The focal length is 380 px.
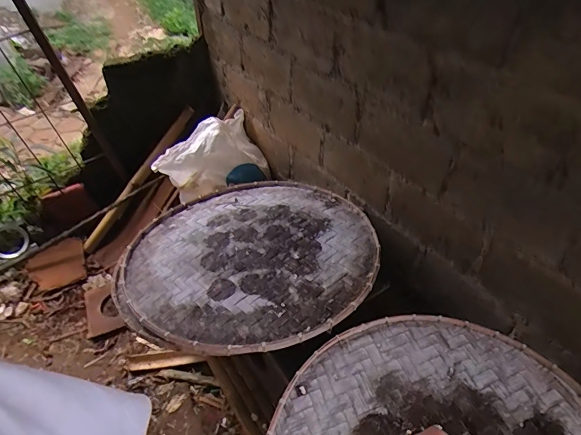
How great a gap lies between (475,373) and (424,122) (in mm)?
587

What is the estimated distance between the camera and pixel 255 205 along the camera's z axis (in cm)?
123.5

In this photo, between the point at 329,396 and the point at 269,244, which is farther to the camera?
the point at 269,244

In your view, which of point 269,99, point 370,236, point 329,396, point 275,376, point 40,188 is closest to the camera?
point 329,396

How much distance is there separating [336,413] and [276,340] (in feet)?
0.62

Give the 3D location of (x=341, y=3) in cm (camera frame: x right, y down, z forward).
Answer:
(13.1, -55.4, 97.8)

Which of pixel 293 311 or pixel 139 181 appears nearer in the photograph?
pixel 293 311

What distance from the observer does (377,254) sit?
3.410 ft

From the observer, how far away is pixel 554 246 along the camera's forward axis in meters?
0.80

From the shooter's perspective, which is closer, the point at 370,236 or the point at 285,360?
the point at 285,360

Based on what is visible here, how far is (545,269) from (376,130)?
540 millimetres

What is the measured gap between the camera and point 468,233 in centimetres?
98.4

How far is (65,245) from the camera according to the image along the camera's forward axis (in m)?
1.69

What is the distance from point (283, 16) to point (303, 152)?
46.1 cm

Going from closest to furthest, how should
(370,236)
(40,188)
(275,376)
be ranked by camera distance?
(275,376), (370,236), (40,188)

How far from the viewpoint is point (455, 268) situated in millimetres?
1079

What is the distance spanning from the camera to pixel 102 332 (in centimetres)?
157.7

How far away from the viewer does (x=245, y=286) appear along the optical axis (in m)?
0.95

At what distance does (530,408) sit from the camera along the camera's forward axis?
2.511ft

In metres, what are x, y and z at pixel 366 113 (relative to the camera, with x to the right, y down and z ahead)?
(0.216, -0.293, 1.071)

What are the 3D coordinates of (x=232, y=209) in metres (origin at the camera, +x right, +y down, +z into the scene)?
(-0.187, -0.027, 1.217)

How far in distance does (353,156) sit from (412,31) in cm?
43.5

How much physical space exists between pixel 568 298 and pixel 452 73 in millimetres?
560
